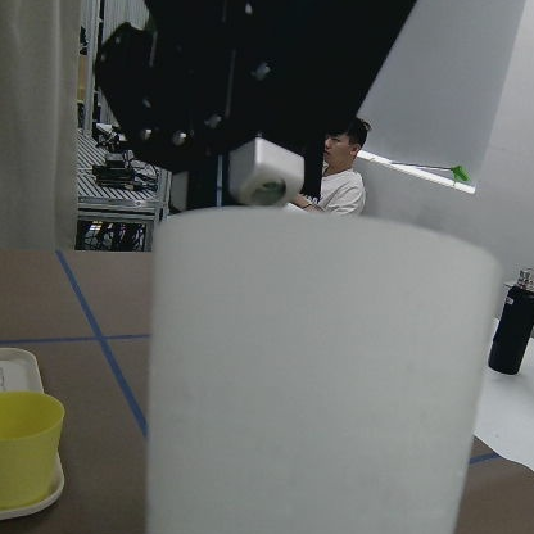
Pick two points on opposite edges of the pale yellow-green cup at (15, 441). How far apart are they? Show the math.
Real span: about 9.9 cm
Edge pixels: (8, 391), (26, 505)
Span in pixels = sqrt((26 - 8)^2 + (505 - 391)^2) = 115 px
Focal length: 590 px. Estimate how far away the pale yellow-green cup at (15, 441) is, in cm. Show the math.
Depth = focal length * real span / span in pixels = 590 * 9.9 / 115 = 50.8 cm
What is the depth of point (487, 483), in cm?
69.2
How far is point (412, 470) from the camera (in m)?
0.138
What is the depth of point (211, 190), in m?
0.178
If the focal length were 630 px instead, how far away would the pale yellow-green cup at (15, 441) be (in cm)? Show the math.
Depth = focal length * real span / span in pixels = 630 * 9.9 / 115 = 54.2 cm
